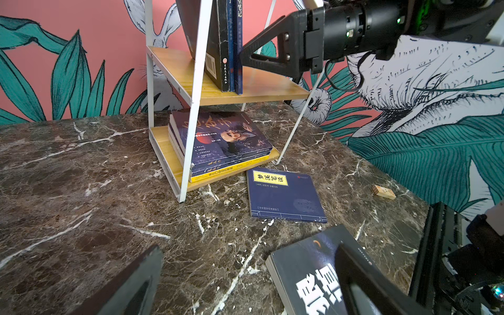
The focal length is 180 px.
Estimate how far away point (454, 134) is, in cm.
56.8
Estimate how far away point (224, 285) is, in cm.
26.9
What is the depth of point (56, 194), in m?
0.30
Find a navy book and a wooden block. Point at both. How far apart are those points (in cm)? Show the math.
Navy book: pixel (282, 193), depth ~ 43.7 cm
Wooden block: pixel (382, 192), depth ~ 54.9 cm
Difference in the image plane ~ 33.5 cm
Depth difference = 54.9 - 43.7 = 11.2 cm
Distance = sqrt(difference in the image plane**2 + depth difference**2) = sqrt(33.5**2 + 11.2**2) = 35.3 cm
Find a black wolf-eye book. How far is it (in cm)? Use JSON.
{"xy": [218, 48], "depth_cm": 23.4}
